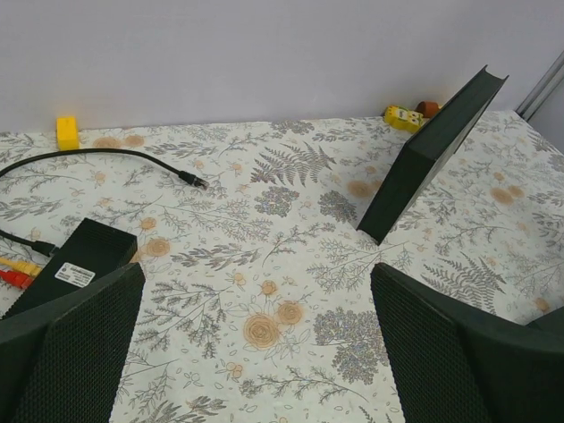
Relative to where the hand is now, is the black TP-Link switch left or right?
left
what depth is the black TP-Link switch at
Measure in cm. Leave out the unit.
42.2
